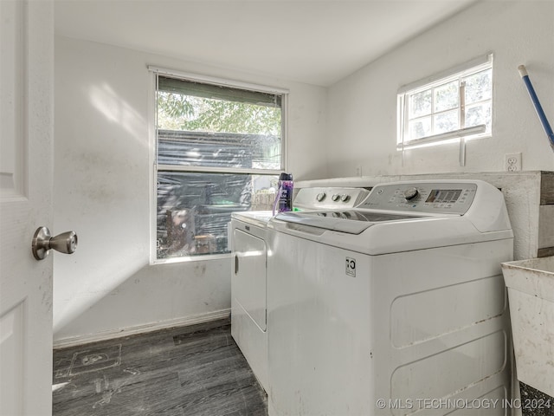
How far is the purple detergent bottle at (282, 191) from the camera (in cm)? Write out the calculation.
Edges: (284, 172), (282, 212)
True size ≈ 23.7 cm
Size in pixels = √((284 - 282)² + (212 - 172)²) = 40 px
Focal length ≈ 280 px
Depth = focal length × true size / size in pixels = 280 × 23.7 / 40 = 165.9 cm
